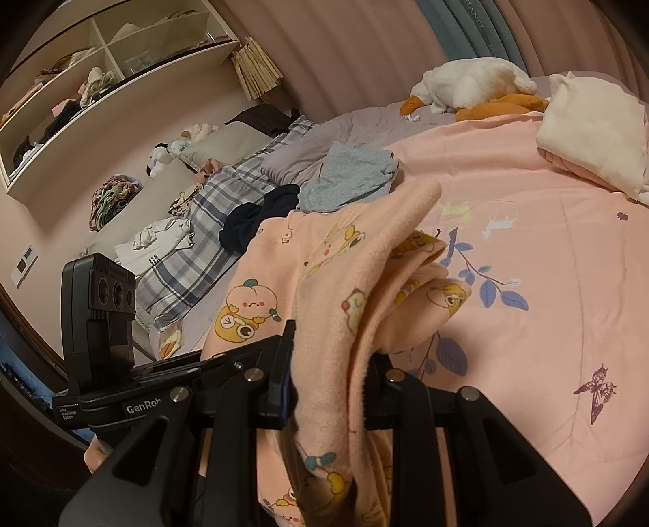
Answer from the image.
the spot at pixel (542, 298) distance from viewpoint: 21 cm
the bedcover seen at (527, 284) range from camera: 23 cm
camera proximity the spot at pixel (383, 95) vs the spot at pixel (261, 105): The spot at pixel (383, 95)
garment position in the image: (284, 292)
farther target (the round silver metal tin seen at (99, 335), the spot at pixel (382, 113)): Round silver metal tin not found
